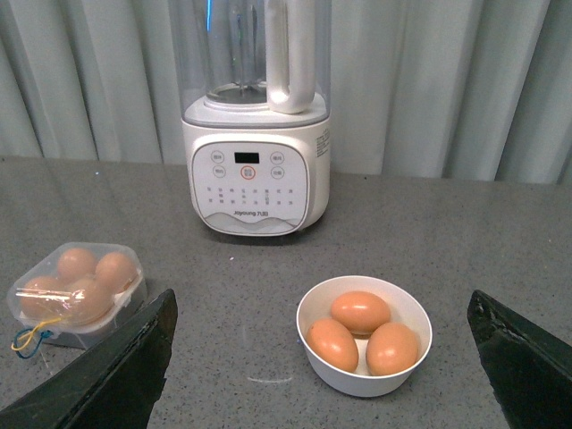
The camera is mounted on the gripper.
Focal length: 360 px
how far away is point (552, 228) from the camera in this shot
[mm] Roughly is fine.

533 millimetres.

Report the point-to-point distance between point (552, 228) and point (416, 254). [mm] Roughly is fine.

234 millimetres.

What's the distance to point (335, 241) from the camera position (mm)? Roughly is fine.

509 millimetres.

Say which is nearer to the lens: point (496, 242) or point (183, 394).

Point (183, 394).

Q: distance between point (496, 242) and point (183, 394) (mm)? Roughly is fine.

450 millimetres.

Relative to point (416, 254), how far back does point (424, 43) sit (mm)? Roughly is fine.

118 millimetres.

